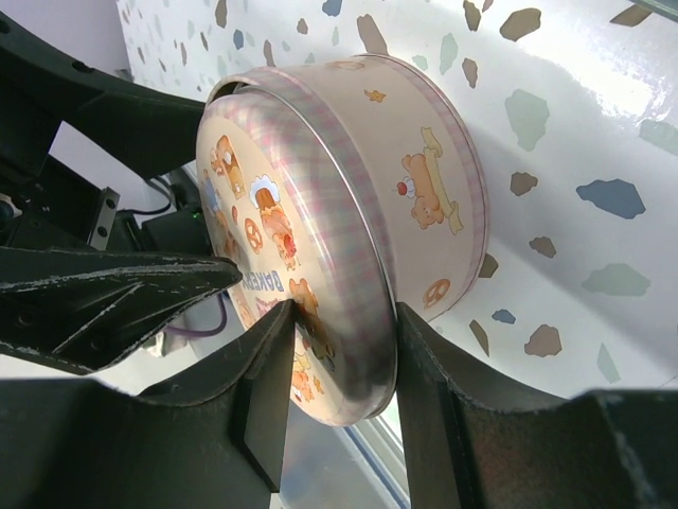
What's the distance to the spot at (377, 162) from the camera position? In centimeters, please. No need to be exact.
Answer: 13
Would the spot at (593, 138) be more than 29 centimeters from the camera in this shot?
Answer: no
Check: the spot at (64, 332) nearer than 9.6 centimeters to camera?
Answer: no
From where this photo was taken, how far away is the spot at (31, 176)? In centimeters, please. No need to be exact.
Answer: 19
the depth at the spot at (29, 300)? In centimeters, please. No need to be exact.
Answer: 16
Estimate how far from the lens the spot at (557, 197) is. In centimeters, please. No need to be exact.
Answer: 14
